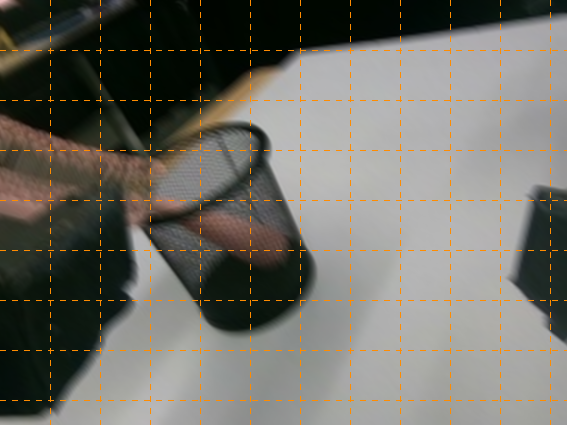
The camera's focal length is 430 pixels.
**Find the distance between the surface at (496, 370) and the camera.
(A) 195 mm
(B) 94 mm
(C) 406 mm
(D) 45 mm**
A

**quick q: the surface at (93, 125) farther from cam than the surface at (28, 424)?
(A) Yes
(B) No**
A

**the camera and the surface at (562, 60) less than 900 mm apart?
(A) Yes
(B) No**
A

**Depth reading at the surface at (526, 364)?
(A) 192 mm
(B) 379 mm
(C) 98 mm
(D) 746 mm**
A

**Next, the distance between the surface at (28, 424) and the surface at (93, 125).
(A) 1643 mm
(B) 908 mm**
A

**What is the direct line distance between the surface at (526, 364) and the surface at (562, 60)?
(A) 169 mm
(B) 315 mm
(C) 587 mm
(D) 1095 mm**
B

